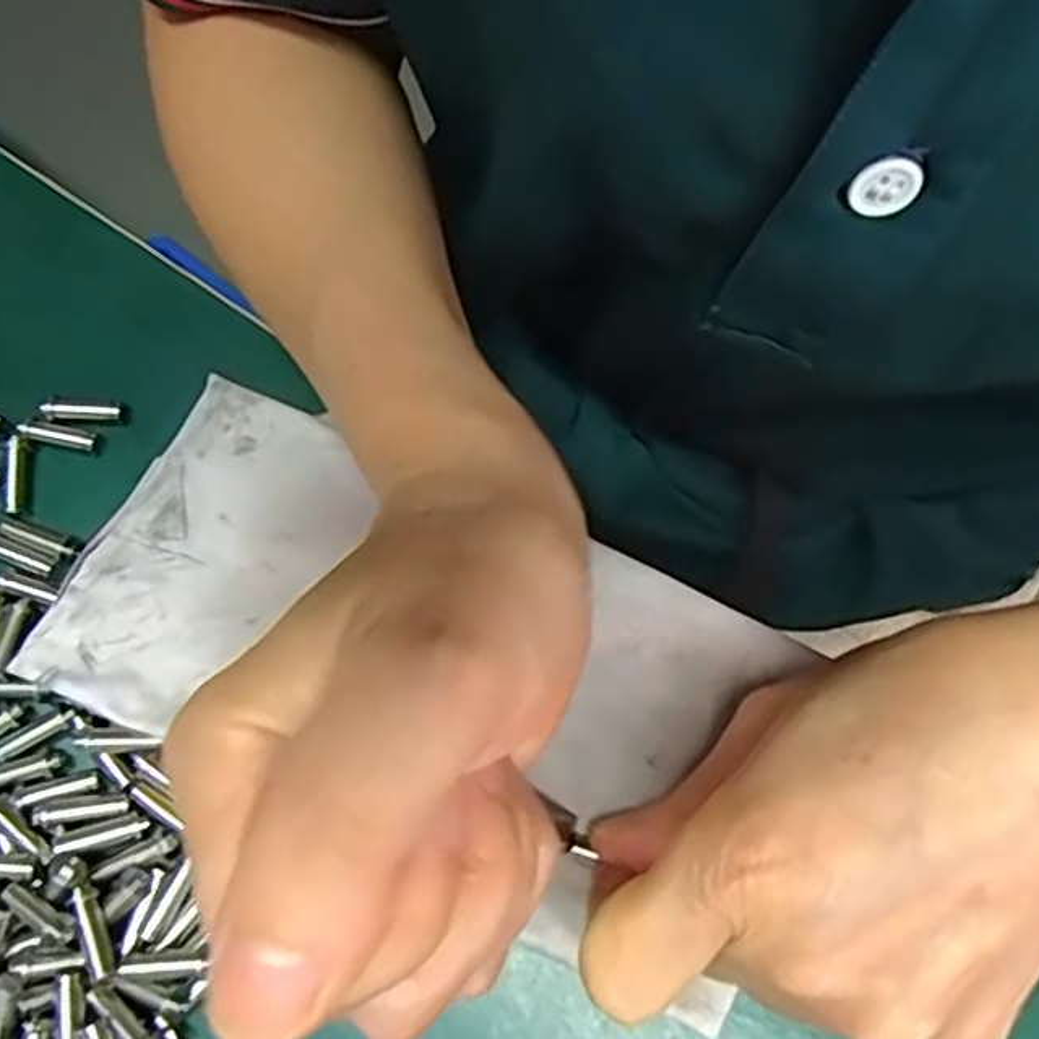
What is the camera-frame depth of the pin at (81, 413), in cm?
24.9
